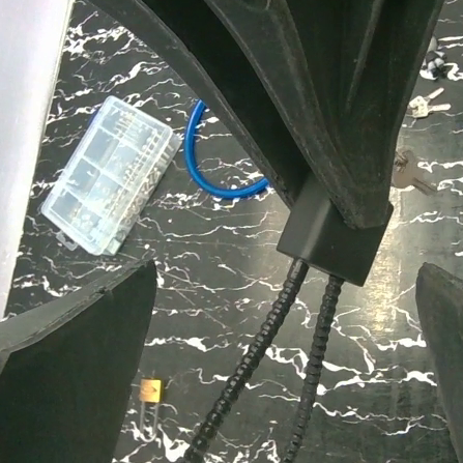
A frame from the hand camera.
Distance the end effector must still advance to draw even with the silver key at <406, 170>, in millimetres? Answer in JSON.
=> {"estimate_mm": 286}
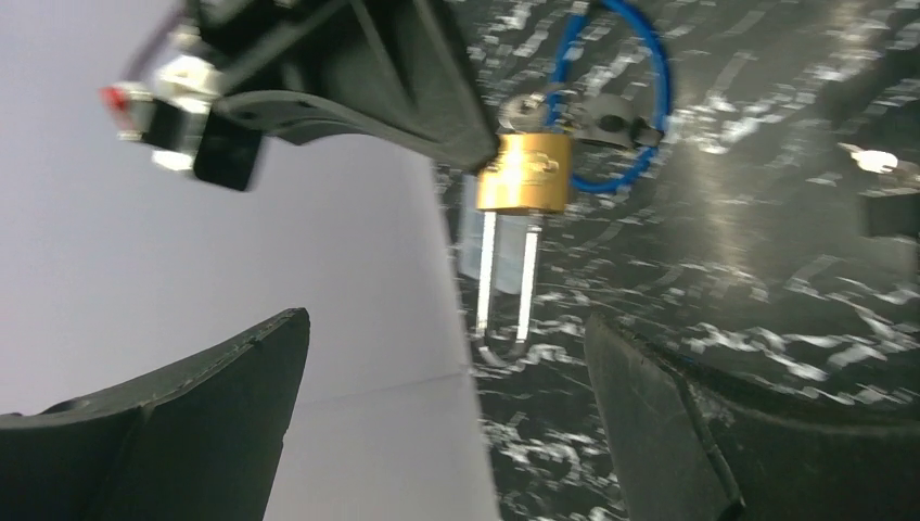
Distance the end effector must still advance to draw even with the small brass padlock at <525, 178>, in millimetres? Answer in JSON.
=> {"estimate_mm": 41}
